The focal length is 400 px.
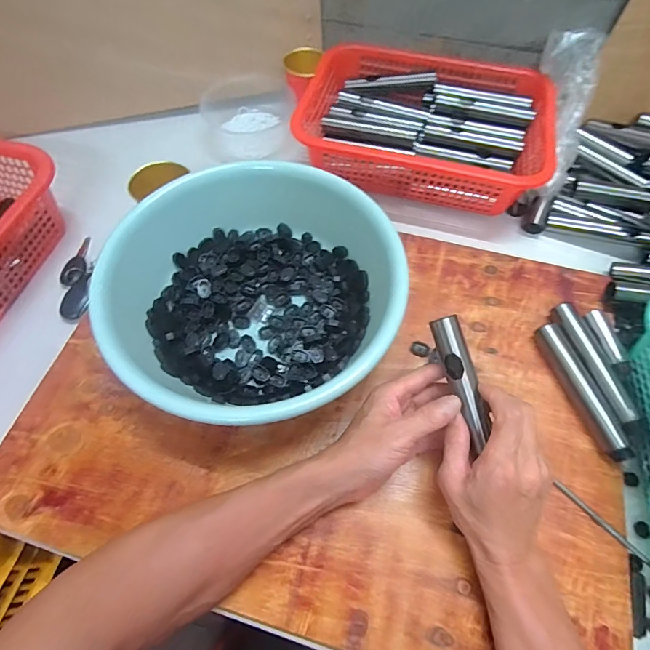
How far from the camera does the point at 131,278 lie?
0.435 meters

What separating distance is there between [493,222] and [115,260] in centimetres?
48.6

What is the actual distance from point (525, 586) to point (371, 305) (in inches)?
11.17

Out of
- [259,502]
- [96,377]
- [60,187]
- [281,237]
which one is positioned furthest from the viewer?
[60,187]

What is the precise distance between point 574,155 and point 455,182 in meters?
0.156

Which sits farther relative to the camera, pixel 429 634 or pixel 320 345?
pixel 320 345

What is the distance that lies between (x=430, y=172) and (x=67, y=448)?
0.525 metres

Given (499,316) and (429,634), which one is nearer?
(429,634)

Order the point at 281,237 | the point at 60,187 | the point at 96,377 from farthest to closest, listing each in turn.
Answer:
the point at 60,187 → the point at 281,237 → the point at 96,377

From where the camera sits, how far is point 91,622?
0.285 meters

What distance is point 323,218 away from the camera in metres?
0.498

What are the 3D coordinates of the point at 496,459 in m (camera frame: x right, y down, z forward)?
(0.130, 0.102, 0.307)

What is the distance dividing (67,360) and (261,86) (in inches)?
20.47

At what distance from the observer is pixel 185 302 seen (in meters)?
0.469

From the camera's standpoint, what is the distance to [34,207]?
0.481 metres

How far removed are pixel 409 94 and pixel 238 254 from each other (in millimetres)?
384

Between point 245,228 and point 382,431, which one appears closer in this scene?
point 382,431

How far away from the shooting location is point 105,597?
0.292m

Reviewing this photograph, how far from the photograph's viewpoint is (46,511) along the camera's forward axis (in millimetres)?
382

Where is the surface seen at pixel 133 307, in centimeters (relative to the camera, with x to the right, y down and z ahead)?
(-20.2, -1.8, 42.7)

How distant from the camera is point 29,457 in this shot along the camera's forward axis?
0.403 meters

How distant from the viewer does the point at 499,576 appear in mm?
324

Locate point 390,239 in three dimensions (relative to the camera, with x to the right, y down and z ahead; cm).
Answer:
(6.8, -8.9, 42.3)
